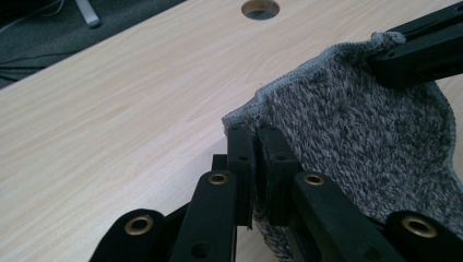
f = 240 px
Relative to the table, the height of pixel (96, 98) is 0.0 in.
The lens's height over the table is 7.3 in.
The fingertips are 3.3 in off the table.
